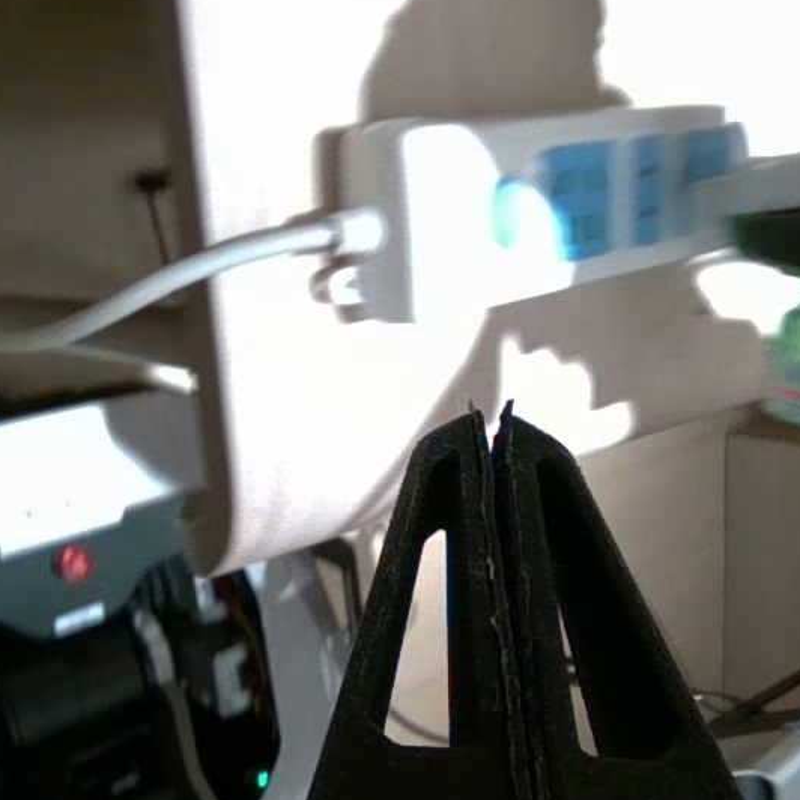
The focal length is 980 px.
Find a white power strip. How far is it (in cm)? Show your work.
Location: (537, 205)
Endpoints: (540, 118), (549, 292)
Apparent size = √((549 − 540)² + (292 − 118)²) = 174 px
Real size ≈ 5.1 cm
Distance from the camera = focal length × real size / apparent size = 980 × 5.1 / 174 = 28.7 cm
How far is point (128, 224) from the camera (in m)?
1.02
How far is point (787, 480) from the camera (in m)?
1.79
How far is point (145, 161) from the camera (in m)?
1.01
